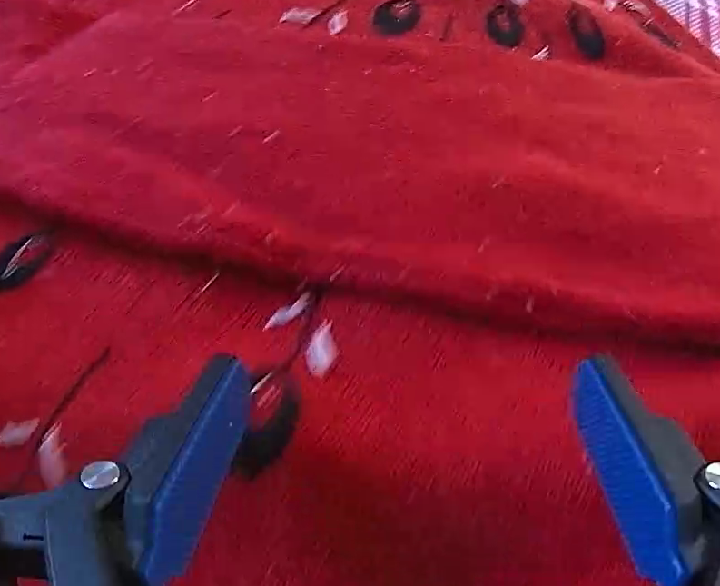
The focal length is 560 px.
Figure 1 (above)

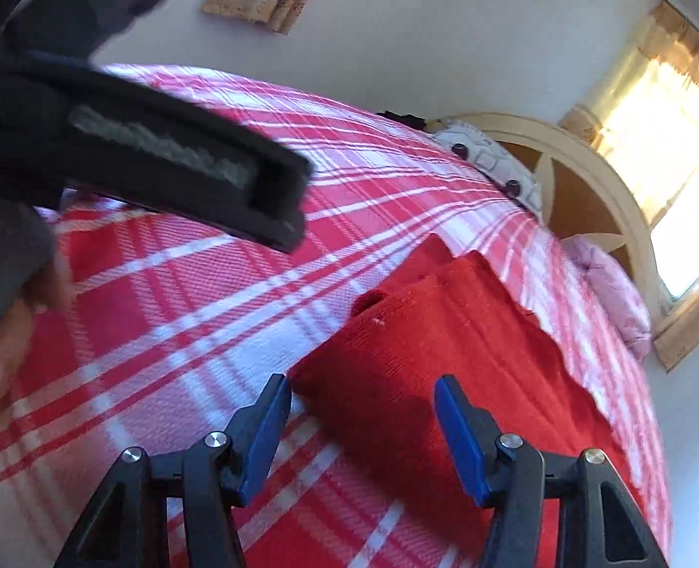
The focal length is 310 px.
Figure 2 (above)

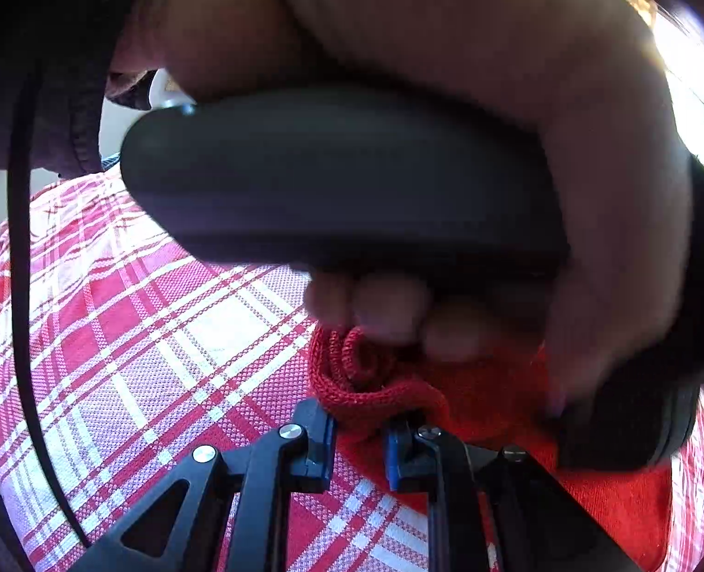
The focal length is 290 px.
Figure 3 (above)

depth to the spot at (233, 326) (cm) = 18
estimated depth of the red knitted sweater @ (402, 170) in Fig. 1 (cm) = 17
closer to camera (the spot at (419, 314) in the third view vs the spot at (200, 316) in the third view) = spot at (419, 314) in the third view
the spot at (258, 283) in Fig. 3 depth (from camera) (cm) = 22
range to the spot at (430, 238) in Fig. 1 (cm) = 16
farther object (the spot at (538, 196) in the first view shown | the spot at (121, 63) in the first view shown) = spot at (121, 63) in the first view shown
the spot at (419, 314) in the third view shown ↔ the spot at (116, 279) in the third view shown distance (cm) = 25
